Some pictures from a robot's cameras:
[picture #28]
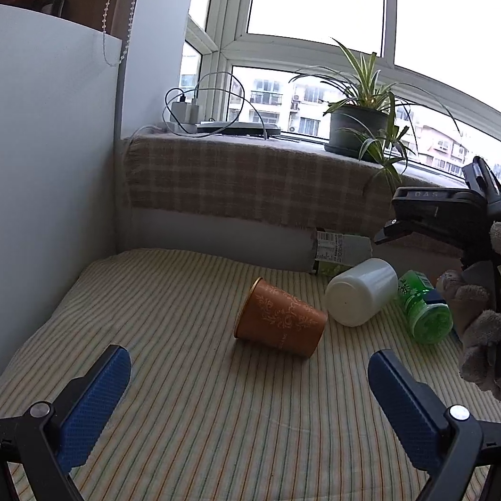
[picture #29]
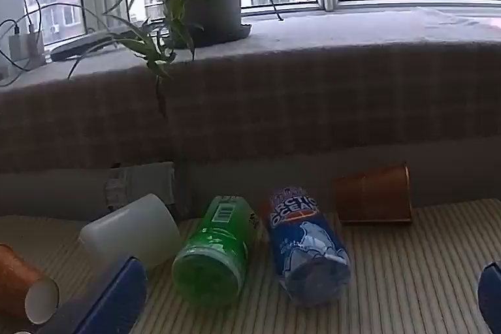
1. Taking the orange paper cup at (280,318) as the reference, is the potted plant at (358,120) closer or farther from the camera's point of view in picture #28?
farther
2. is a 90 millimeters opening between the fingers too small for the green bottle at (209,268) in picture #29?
no
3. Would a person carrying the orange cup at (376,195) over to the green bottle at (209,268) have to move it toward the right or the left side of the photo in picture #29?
left
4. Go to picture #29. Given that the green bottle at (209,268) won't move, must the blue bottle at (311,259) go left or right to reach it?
left
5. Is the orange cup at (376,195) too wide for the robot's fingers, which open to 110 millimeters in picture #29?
no
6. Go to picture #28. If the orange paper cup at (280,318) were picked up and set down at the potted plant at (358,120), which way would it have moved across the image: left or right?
right
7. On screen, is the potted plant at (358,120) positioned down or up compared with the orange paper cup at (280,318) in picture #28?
up
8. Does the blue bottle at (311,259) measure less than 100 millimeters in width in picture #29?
yes
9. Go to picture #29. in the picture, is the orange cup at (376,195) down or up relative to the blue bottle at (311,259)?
up
